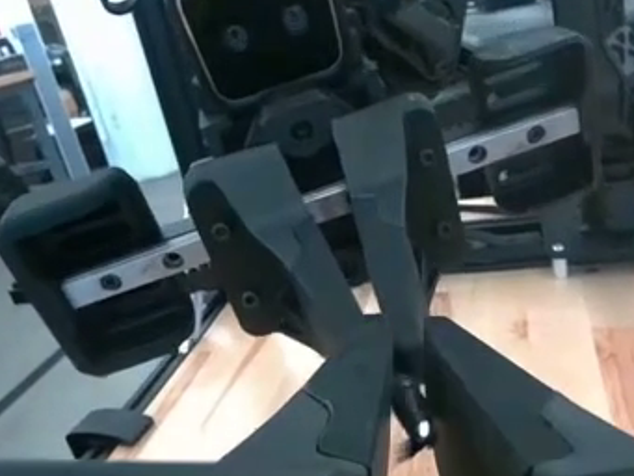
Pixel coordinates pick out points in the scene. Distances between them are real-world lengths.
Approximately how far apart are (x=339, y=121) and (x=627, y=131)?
362mm

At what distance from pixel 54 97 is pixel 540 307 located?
12.410 ft

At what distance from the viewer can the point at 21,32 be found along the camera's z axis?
12.106 feet

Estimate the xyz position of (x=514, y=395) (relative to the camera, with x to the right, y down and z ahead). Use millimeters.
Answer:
(24, 19, 72)

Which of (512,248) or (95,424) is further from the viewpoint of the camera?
(512,248)

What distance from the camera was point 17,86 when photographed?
356.6 centimetres

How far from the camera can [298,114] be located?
177 millimetres

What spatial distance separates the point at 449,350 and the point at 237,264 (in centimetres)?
7.8

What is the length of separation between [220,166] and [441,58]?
8.2cm

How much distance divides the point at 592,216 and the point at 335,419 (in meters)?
0.491

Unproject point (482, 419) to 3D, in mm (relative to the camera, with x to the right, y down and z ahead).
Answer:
(20, 21, 70)

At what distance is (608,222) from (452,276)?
137 mm

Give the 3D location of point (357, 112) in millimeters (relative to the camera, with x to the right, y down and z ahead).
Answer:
(12, -36, 172)

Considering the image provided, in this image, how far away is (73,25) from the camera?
12.536 feet

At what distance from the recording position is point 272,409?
413 mm

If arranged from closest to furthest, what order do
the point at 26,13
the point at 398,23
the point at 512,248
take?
the point at 398,23
the point at 512,248
the point at 26,13

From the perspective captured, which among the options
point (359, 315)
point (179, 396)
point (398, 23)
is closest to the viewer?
point (359, 315)

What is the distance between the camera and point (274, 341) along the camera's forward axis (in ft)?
1.622

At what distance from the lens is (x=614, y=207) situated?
48.1cm

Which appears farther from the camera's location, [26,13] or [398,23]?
[26,13]

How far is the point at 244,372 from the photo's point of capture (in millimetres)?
461

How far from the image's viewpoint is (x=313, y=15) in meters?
0.177
